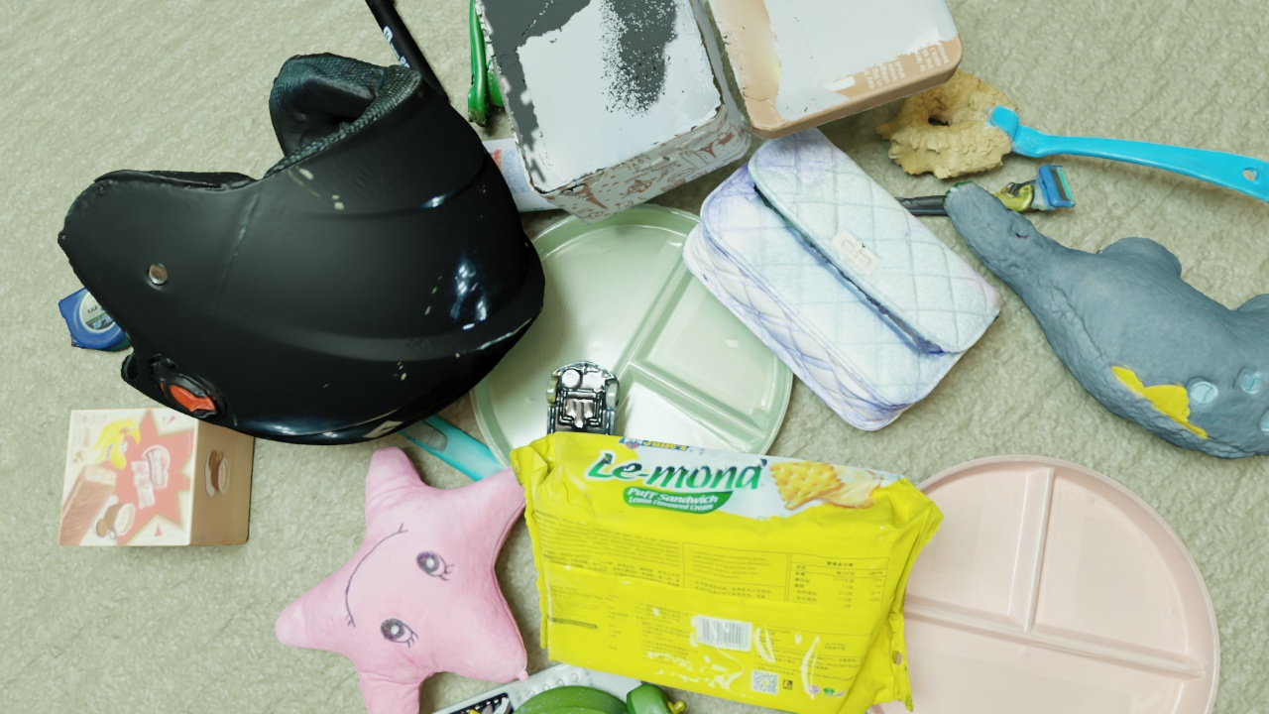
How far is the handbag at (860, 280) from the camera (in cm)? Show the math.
Edges: (728, 178), (944, 377)
Physical span ≈ 19.5 cm
Span in the image = √((944 - 728)² + (377 - 178)²) = 294 px
Focal length ≈ 910 px
Distance = focal length × physical span / span in the image = 910 × 19.5 / 294 = 60.4 cm
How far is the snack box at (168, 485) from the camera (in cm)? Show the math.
Edges: (63, 477), (251, 476)
Physical span ≈ 13.2 cm
Span in the image = √((251 - 63)² + (477 - 476)²) = 188 px
Distance = focal length × physical span / span in the image = 910 × 13.2 / 188 = 63.9 cm
